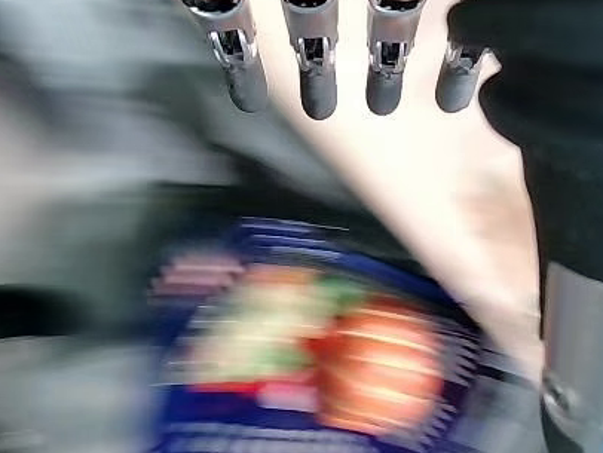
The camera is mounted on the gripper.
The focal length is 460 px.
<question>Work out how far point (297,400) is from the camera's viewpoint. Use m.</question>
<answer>0.631m</answer>
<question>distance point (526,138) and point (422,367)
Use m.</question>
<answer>0.604m</answer>
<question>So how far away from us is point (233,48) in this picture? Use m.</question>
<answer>0.151m</answer>
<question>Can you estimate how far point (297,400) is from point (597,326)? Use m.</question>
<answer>0.616m</answer>
